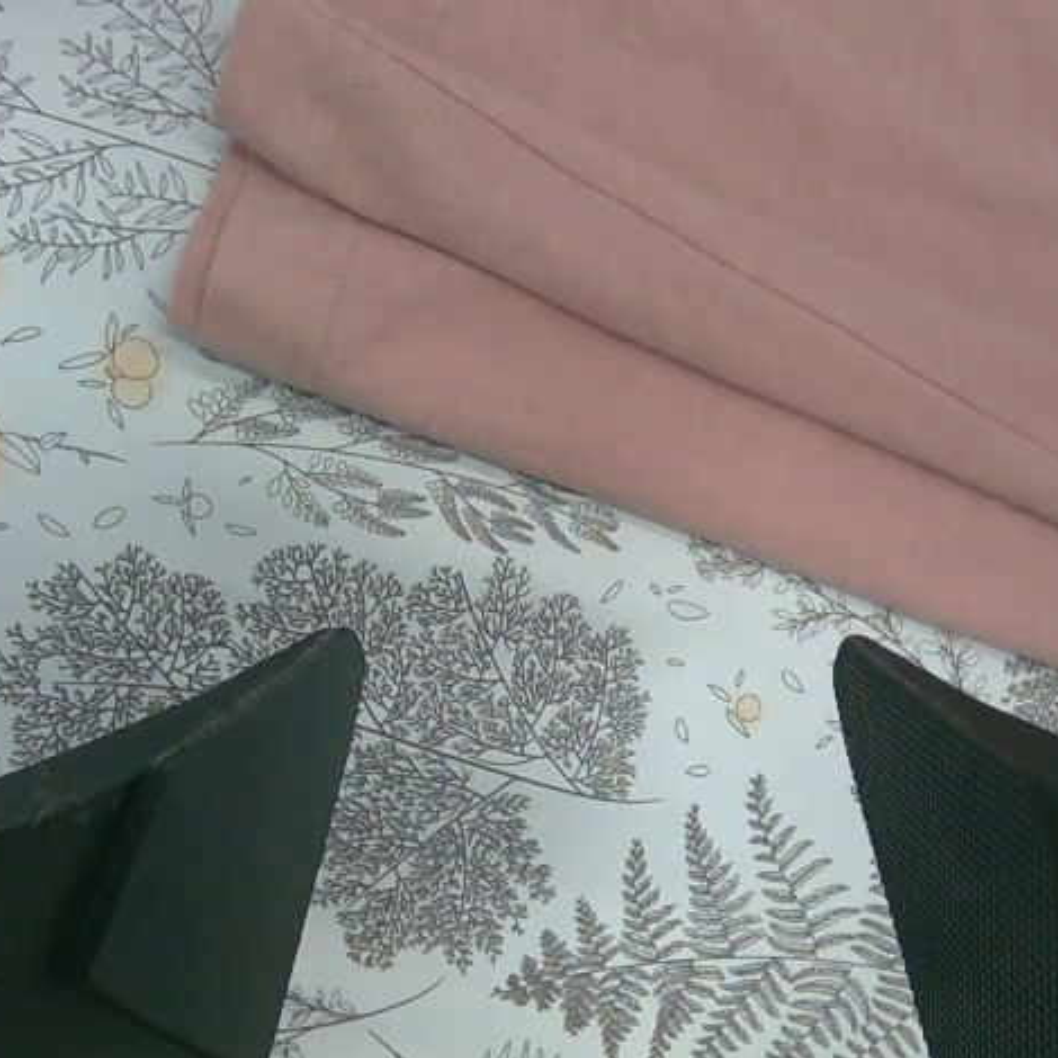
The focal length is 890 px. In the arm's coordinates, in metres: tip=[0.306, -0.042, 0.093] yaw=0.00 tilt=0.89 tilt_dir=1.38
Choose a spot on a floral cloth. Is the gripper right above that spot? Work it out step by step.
Floral cloth: at (599, 867)
Going straight down, the gripper lands at: (525, 615)
Error right in the image ≈ 0.020 m
Error up in the image ≈ -0.067 m
Image right, in the arm's axes = (cos(yaw), sin(yaw)) = (cos(0.00), sin(0.00)) = (1.000, 0.000)
Image up, in the arm's axes = (-sin(yaw), cos(yaw)) = (0.000, 1.000)
Move = error right · image right + error up · image up = 0.020 · (1.000, 0.000) + (-0.067) · (0.000, 1.000) = (0.020, -0.067) m
Target = tip + move = (0.306, -0.042) + (0.020, -0.067) = (0.326, -0.109) m
Distance to move = √(0.020² + (-0.067)²) = 0.070 m
Lined up (within 0.02 m)? 0.070 ≥ 0.02, so no
